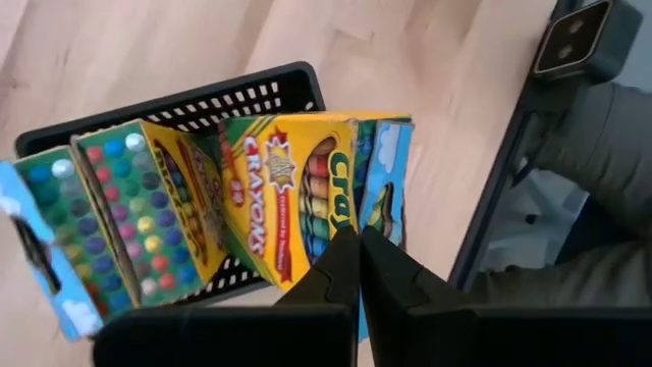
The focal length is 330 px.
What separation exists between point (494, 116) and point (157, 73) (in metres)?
0.25

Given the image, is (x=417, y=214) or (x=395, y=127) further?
(x=417, y=214)

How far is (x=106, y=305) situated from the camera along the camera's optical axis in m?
0.13

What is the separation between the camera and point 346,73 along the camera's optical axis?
0.24 metres

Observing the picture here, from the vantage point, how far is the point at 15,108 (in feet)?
0.69

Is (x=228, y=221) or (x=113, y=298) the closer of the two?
(x=113, y=298)

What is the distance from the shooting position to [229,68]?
0.23 metres

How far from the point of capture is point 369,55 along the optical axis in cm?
23.8

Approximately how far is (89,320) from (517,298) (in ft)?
1.82

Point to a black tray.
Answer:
[163, 102]

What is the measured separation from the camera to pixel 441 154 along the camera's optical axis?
0.820 feet

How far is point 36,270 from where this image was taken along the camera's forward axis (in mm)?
121

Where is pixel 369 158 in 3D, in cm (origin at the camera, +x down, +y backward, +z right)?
(-0.9, -10.9, 1.3)

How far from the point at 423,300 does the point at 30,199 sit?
0.459 ft

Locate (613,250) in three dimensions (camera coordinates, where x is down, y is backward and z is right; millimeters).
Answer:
(105, -538, 470)

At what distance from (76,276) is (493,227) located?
0.860ft

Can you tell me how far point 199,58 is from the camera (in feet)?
0.73

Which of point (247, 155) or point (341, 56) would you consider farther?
point (341, 56)
